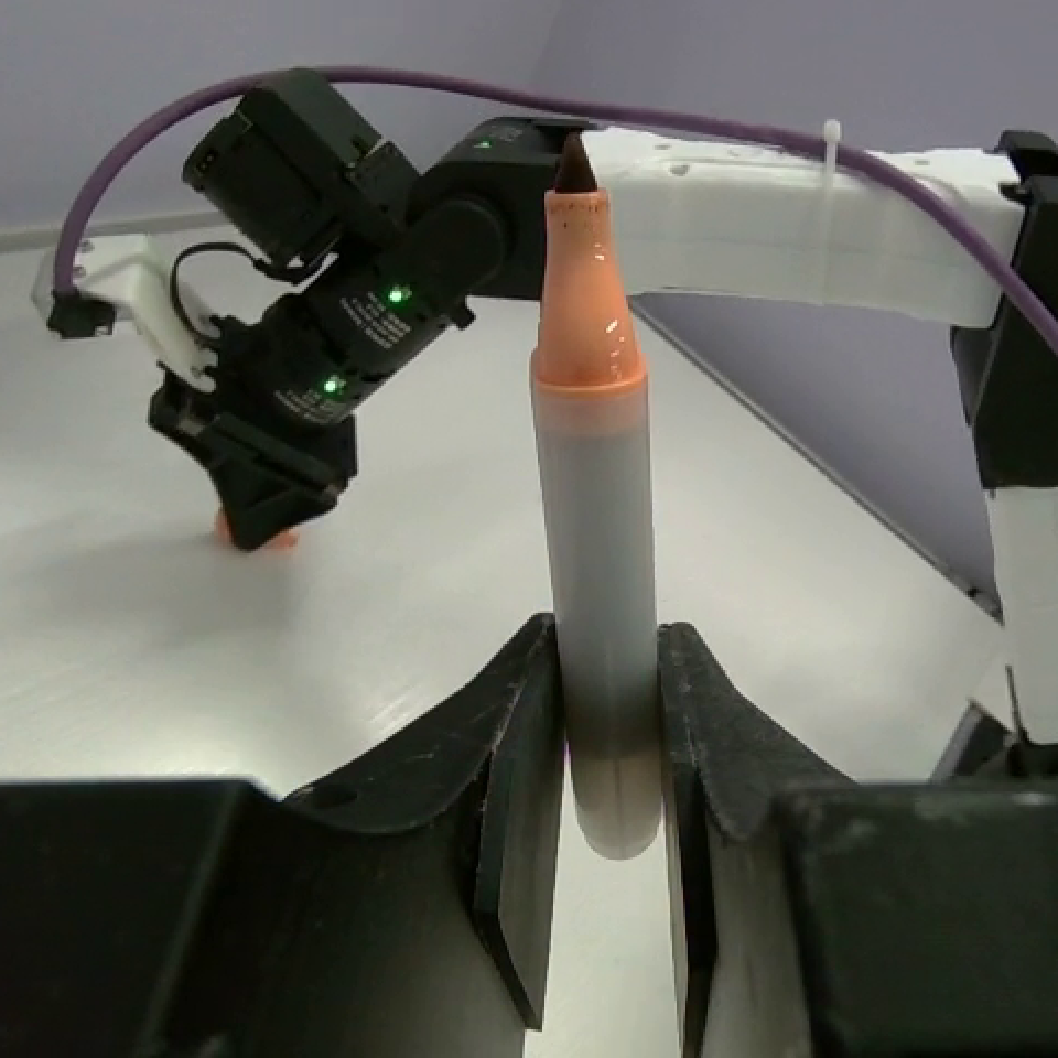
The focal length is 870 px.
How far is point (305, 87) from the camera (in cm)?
35.0
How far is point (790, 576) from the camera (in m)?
0.705
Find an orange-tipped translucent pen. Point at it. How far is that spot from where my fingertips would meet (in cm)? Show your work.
Where the fingertips would meet: pixel (613, 635), depth ~ 14.9 cm
Orange-tipped translucent pen: pixel (589, 364), depth ~ 9.9 cm
Forward = object depth - fingertip depth = 9.9 - 14.9 = -5.0 cm
Right of the fingertips ~ -0.1 cm
Down from the fingertips ~ -3.7 cm
Total distance = sqrt(forward**2 + right**2 + down**2) = sqrt((-5.0)**2 + (-0.1)**2 + (-3.7)**2) = 6.2 cm
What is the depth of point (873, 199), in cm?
32.7
